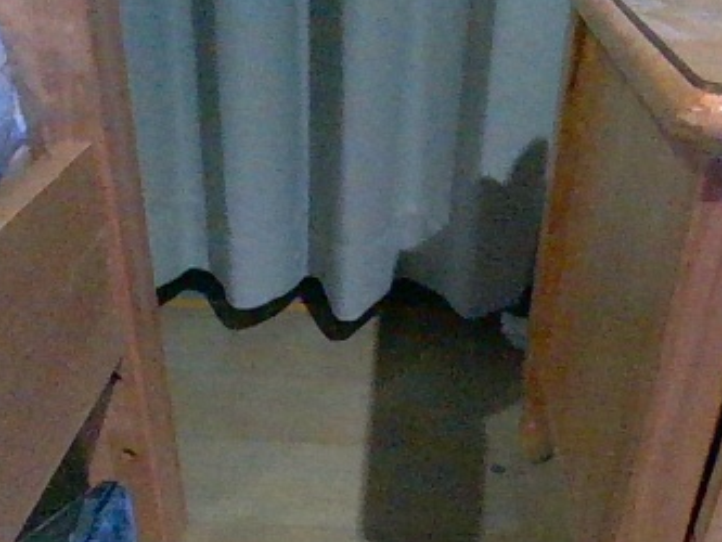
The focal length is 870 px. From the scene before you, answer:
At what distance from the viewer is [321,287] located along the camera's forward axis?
46.61 inches

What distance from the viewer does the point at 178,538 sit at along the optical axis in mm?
759

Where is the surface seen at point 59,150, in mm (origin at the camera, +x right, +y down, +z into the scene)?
(-179, -71, 529)

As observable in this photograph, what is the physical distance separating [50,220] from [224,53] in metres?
0.481

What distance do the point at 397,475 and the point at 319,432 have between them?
0.110 meters

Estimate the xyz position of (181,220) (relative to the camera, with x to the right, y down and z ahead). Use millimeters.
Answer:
(-216, -60, 1064)

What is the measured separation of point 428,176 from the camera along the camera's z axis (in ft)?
3.353

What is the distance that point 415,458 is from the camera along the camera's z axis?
34.63 inches

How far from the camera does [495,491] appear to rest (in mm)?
835

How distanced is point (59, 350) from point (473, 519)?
0.452 metres

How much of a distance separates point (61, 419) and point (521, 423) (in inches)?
20.51

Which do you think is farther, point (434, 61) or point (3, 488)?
point (434, 61)

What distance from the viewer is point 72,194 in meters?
0.511

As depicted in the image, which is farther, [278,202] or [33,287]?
[278,202]

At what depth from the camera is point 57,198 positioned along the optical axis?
0.490m

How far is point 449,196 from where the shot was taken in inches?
40.75

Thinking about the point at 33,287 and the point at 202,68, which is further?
the point at 202,68
